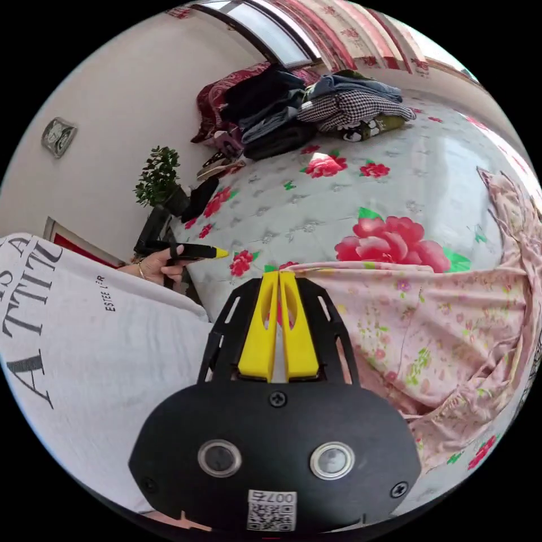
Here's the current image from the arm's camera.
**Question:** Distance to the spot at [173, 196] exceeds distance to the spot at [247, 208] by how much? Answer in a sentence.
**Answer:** The depth offset of the spot at [173, 196] relative to the spot at [247, 208] is 30.4cm.

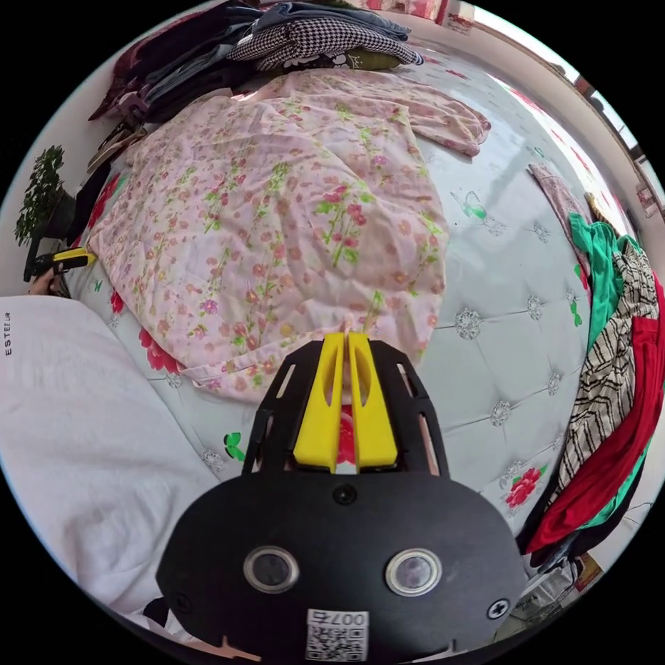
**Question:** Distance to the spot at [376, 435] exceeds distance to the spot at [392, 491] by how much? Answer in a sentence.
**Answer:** The depth offset of the spot at [376, 435] relative to the spot at [392, 491] is 2.2cm.

